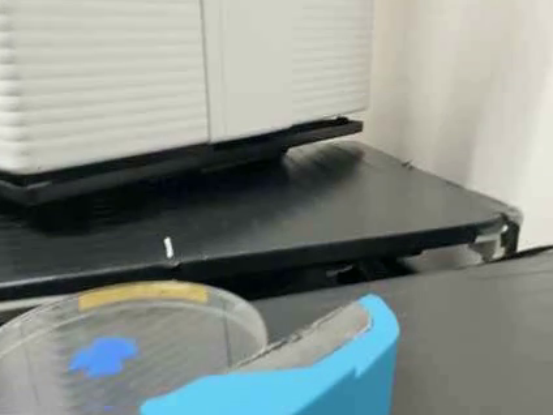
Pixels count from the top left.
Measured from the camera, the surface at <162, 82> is 351 mm away.
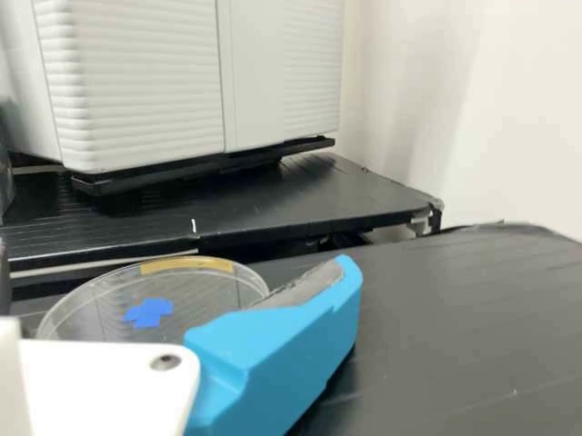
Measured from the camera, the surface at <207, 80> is 347 mm away.
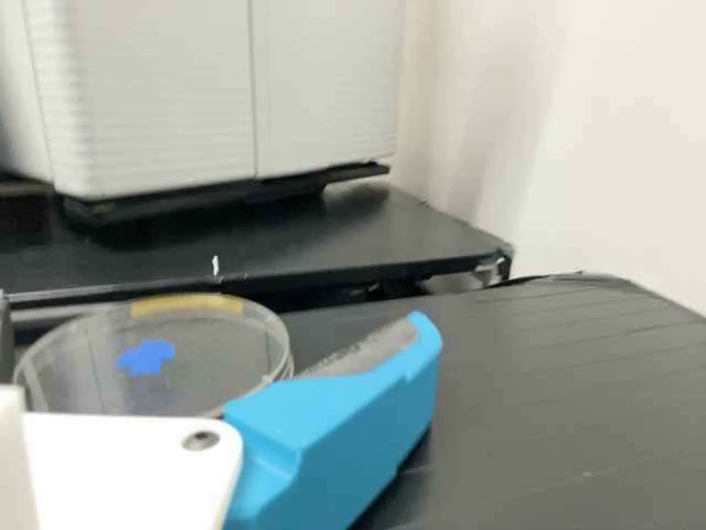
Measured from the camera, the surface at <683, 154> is 277 mm away.
